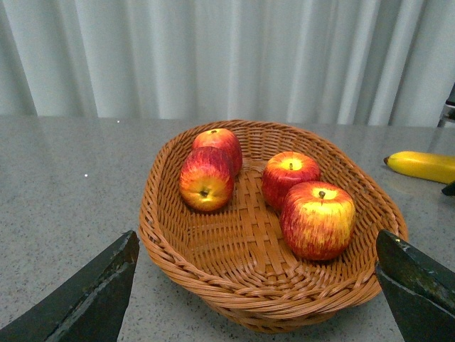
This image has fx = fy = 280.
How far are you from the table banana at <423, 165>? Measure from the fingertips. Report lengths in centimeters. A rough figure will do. ~45 cm
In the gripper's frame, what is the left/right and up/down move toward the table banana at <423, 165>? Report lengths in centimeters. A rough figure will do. Right: 30 cm, down: 14 cm
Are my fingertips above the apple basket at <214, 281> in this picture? Yes
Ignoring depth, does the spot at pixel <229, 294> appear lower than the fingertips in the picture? Yes
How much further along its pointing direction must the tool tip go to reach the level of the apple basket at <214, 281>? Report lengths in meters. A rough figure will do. ~0.05 m
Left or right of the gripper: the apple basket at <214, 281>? Left
